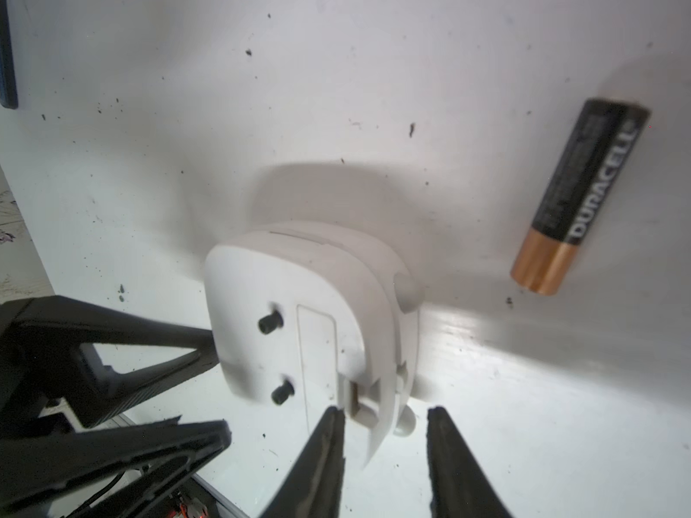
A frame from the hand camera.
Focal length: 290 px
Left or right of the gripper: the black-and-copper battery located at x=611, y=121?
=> right
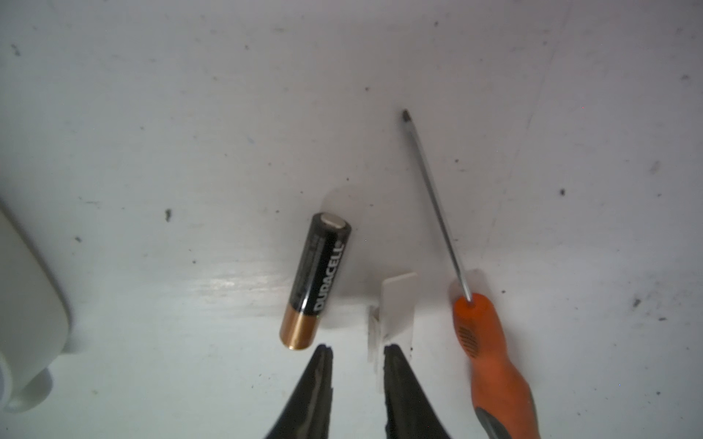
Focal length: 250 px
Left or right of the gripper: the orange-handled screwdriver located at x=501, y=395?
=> right
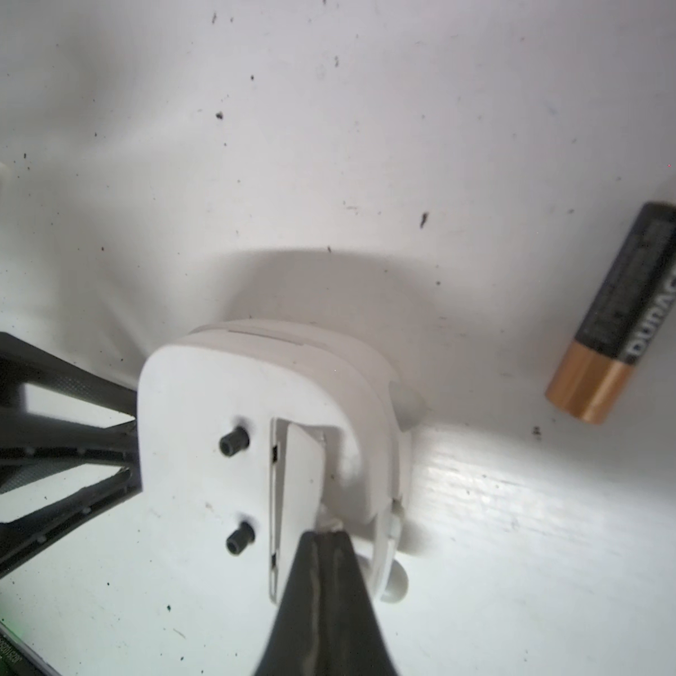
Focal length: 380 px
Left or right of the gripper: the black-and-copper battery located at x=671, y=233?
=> right
